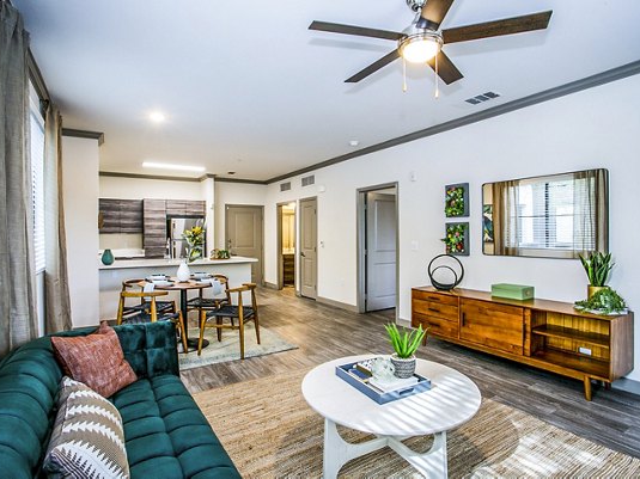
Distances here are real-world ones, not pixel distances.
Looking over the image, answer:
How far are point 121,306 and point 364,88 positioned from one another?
11.0ft

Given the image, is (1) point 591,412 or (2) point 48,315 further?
(2) point 48,315

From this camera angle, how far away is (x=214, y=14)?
2.37 metres

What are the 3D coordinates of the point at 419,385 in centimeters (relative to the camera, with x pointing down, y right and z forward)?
(81, 55, 205)

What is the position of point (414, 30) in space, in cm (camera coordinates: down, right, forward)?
(-112, 50, 198)

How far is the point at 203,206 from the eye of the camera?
860 centimetres

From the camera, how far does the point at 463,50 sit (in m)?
2.86

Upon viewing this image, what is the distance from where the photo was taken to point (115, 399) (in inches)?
82.5

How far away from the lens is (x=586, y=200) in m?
3.36

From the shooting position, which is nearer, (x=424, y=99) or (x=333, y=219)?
(x=424, y=99)

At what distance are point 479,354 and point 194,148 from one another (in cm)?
503

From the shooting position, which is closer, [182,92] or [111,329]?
[111,329]

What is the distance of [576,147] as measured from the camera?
136 inches

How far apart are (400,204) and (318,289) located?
2738 mm

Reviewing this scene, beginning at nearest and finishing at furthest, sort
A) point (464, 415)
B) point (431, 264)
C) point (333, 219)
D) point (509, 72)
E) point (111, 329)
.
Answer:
1. point (464, 415)
2. point (111, 329)
3. point (509, 72)
4. point (431, 264)
5. point (333, 219)

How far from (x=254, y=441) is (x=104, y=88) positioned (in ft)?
11.3

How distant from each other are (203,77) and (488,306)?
3469mm

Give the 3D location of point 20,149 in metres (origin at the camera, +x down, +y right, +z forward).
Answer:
(-0.49, -1.64, 2.05)

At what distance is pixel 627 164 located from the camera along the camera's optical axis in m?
3.15

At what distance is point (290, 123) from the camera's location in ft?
15.3

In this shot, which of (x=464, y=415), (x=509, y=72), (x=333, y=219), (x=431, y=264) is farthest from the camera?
(x=333, y=219)

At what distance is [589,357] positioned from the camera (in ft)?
10.6

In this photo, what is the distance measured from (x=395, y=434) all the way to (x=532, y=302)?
2539 mm
